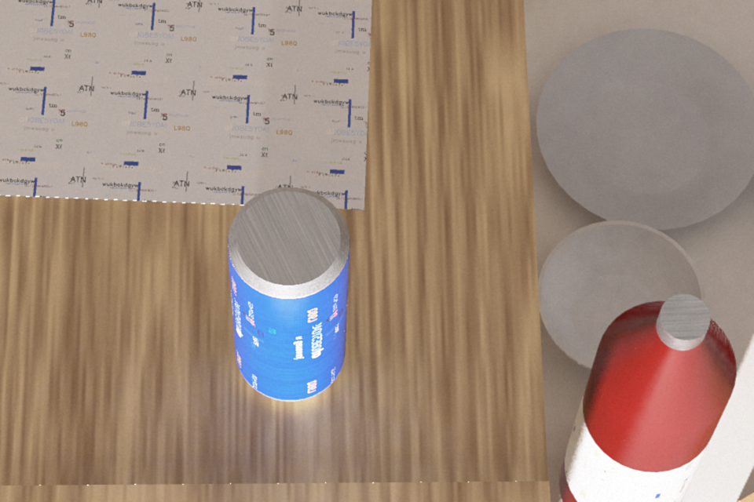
| sensor-to-bowl located at (609, 281) distance (inches) | 68.2 |
| the can located at (289, 292) z distance from camera (inches) | 39.6 |
| farther from camera (the bottle located at (649, 405) vs the plate located at (648, 128)) | plate |
| the point at (624, 285) distance from viewpoint (inches) | 68.2 |
| the point at (118, 248) camera distance (inches) | 45.5 |
| front-most of the point at (592, 109), the point at (262, 176) | point at (262, 176) |
| 3D dist the point at (368, 449) to the plate located at (648, 128) (inches) | 28.6 |
| the point at (368, 449) camera range (inches) | 43.9 |
